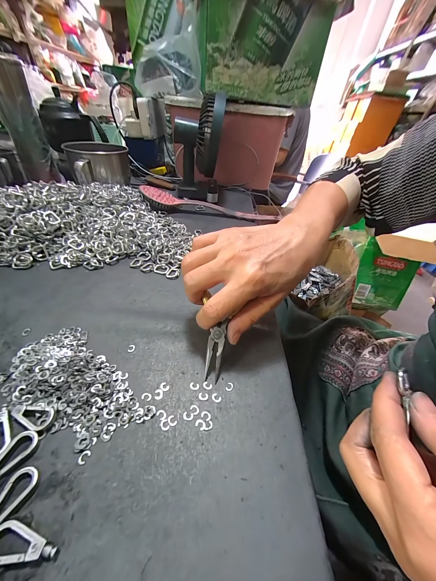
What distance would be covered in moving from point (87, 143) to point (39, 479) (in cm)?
66.9

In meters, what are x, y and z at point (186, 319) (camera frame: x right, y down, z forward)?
(-0.035, 0.033, 0.243)

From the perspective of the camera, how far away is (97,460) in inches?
5.79

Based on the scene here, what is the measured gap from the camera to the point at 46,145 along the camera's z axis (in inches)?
18.01

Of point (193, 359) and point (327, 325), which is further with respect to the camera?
point (327, 325)

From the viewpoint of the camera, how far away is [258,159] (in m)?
0.62

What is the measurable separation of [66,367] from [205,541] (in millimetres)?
161

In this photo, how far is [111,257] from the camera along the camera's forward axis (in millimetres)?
326

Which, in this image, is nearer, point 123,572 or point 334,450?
point 123,572

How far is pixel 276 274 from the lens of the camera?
0.592 ft

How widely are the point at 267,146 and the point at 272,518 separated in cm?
72.6

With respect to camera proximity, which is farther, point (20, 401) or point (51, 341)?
point (51, 341)

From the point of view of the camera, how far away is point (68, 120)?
535 mm

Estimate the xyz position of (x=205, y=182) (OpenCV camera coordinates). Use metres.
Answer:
(-0.037, -0.306, 0.606)

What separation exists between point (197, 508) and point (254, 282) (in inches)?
6.04

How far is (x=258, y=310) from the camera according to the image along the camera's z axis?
199 millimetres

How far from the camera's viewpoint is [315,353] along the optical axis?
0.38 metres

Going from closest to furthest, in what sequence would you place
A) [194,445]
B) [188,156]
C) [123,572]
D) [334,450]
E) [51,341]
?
[123,572] → [194,445] → [51,341] → [334,450] → [188,156]

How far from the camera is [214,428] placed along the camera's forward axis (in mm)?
167

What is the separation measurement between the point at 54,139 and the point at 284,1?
0.61 meters

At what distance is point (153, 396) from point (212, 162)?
0.50 metres

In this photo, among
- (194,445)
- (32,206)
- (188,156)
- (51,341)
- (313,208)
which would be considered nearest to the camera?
(194,445)

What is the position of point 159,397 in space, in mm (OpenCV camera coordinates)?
(-50, 90, 181)
